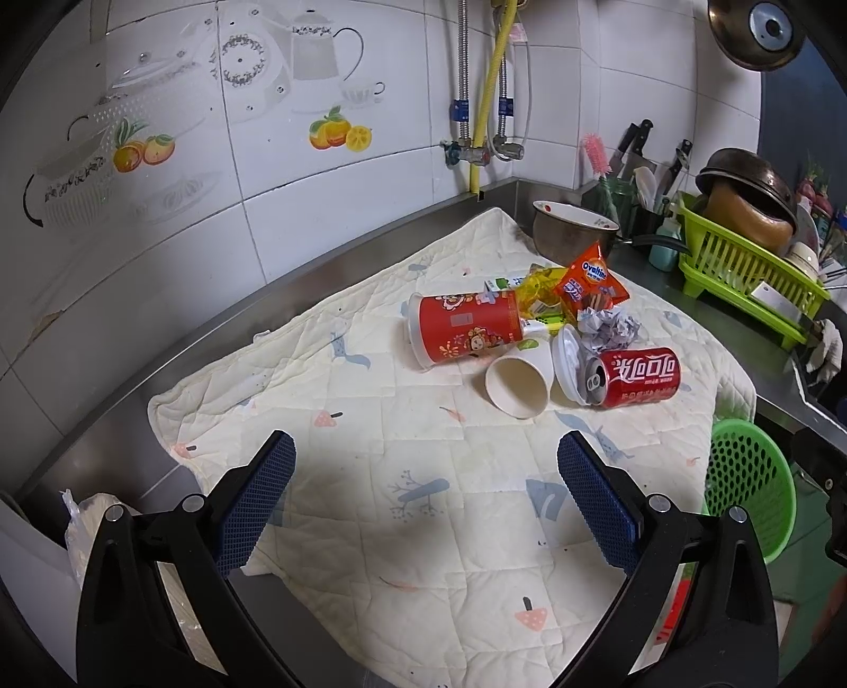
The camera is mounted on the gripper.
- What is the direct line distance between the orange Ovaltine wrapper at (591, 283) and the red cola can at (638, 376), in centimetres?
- Best guess: 12.1 centimetres.
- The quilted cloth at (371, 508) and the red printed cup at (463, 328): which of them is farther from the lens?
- The red printed cup, I'd say.
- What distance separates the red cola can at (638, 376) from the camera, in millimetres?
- About 291 millimetres from the camera.
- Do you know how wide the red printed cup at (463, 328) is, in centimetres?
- Probably around 6.8 centimetres.
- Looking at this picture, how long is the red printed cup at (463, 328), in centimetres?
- close to 12.2 centimetres
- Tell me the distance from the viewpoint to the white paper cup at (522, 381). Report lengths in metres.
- Estimated at 0.330 metres.
